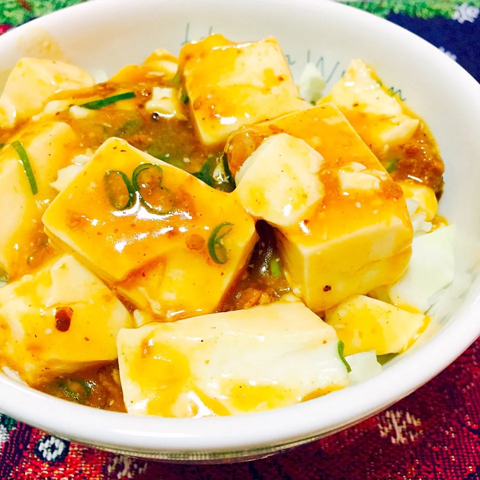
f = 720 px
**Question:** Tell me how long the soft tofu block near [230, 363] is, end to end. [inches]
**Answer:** Around 1.6 inches, longest side.

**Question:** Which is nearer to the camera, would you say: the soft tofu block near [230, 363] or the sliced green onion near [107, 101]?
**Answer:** The soft tofu block is nearer.

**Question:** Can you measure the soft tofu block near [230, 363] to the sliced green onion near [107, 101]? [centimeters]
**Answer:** That's roughly 7.2 centimeters.

